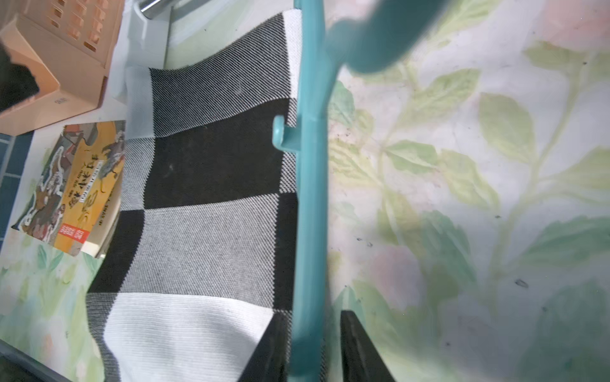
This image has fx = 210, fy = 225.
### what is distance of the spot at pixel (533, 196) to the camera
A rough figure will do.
5 in.

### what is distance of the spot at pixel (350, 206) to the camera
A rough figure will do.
6 in.

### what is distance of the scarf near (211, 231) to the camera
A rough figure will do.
7 in.

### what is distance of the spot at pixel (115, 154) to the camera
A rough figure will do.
11 in.

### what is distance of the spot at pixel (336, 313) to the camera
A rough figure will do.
6 in.

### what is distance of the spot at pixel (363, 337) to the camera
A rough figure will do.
3 in.

